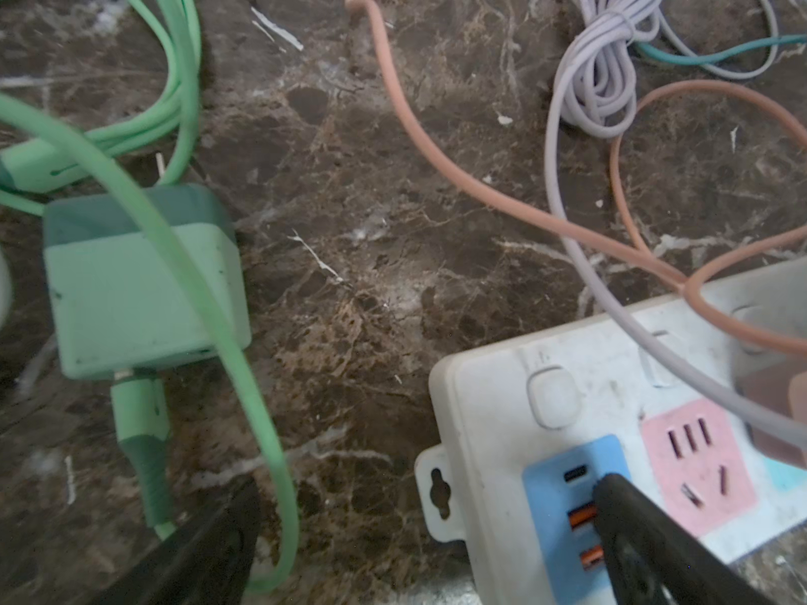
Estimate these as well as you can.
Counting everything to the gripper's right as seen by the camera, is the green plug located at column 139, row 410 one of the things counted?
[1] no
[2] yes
1
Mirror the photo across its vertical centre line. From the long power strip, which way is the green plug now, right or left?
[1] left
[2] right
2
